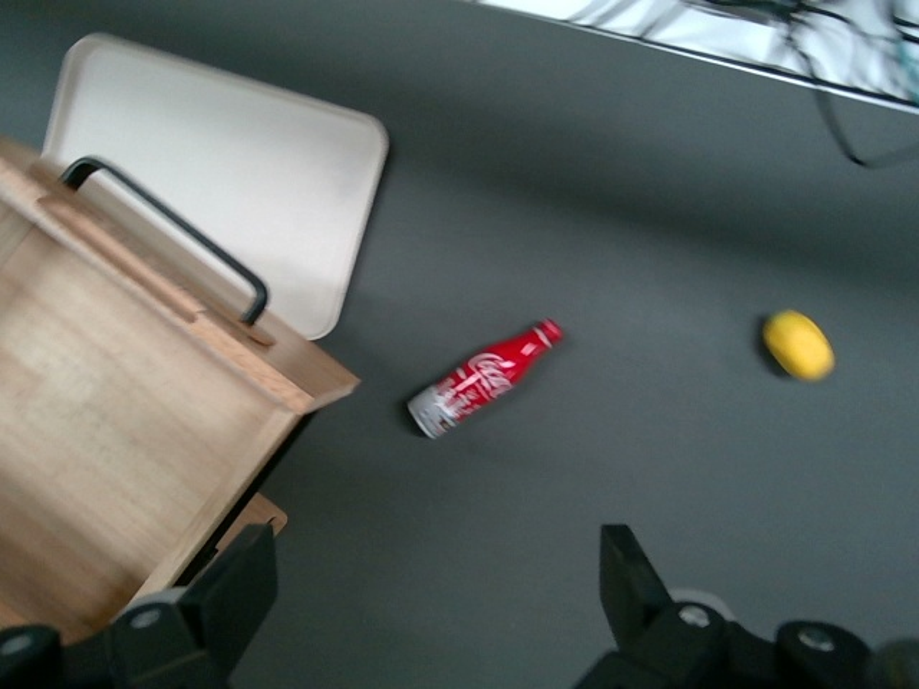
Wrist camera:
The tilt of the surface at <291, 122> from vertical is 90°.
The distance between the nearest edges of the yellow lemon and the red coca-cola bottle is 23.1 centimetres.
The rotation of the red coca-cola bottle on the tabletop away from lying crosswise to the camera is 33°.
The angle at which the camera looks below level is 87°.
